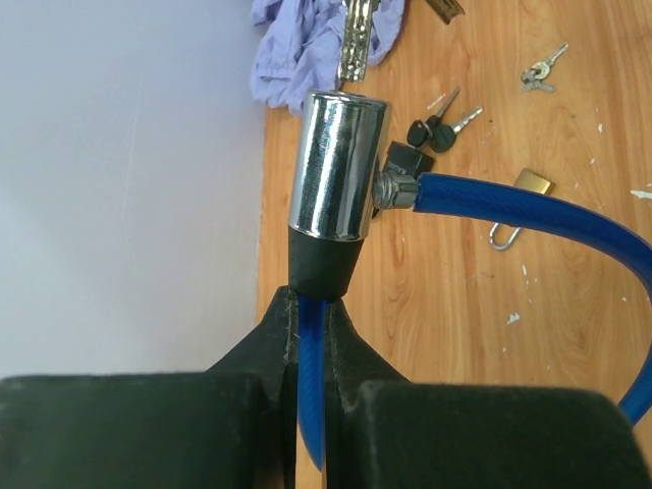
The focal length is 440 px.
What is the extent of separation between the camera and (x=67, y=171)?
0.624 metres

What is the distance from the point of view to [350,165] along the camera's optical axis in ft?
0.386

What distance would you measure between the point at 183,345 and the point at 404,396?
70.4 cm

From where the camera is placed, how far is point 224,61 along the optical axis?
819 millimetres

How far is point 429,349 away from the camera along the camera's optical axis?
0.448 m

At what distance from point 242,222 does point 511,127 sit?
49.8 centimetres

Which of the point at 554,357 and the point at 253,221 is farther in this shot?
the point at 253,221

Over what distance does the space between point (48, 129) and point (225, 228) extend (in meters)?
0.300

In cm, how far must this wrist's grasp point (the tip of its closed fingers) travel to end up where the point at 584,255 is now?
28.0

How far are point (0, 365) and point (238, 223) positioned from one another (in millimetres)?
400

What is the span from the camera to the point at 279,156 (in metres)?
0.784

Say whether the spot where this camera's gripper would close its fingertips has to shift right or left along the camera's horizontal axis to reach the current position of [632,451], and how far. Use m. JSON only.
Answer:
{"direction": "right", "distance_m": 0.027}

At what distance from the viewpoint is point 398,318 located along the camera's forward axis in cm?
48.9

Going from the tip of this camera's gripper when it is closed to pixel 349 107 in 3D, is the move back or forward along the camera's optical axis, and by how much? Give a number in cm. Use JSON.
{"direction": "back", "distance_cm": 3.6}

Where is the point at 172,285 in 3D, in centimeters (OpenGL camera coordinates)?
(-24.3, -6.5, -69.0)

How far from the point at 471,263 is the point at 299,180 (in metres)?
0.334

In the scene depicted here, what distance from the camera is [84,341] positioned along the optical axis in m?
0.600

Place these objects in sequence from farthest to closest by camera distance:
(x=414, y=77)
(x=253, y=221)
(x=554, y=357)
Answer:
(x=253, y=221) > (x=414, y=77) > (x=554, y=357)

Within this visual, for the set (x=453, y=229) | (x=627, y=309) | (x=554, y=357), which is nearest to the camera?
(x=627, y=309)

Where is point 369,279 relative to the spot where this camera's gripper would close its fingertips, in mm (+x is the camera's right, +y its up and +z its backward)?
(57, -23, -390)

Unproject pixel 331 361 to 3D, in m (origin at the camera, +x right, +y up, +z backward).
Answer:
(0.001, -0.024, -0.089)

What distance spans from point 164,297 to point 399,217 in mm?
392

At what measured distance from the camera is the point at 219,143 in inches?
30.86

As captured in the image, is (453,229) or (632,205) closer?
(632,205)

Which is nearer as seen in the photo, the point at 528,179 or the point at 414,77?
the point at 528,179

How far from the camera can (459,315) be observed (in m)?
0.424

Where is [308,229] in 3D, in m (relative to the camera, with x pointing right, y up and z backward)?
(-0.005, 0.004, -0.125)
